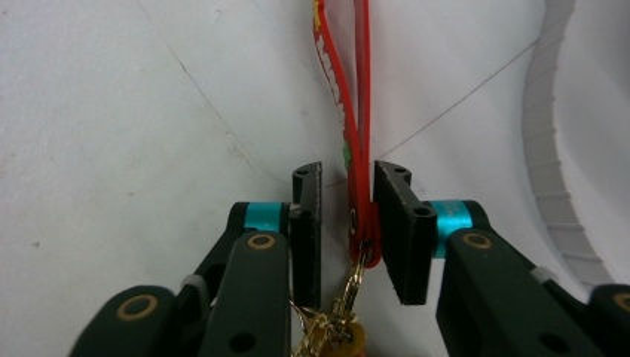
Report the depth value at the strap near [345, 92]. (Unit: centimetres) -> Approximately 10.6 cm
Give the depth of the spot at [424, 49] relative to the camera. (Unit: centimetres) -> Approximately 11.6 cm
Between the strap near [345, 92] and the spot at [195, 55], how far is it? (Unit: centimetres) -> Approximately 5.9 cm
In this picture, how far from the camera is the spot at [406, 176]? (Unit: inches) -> Approximately 3.4 in
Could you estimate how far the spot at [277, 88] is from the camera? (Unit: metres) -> Approximately 0.117 m
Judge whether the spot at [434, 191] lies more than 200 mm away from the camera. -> No
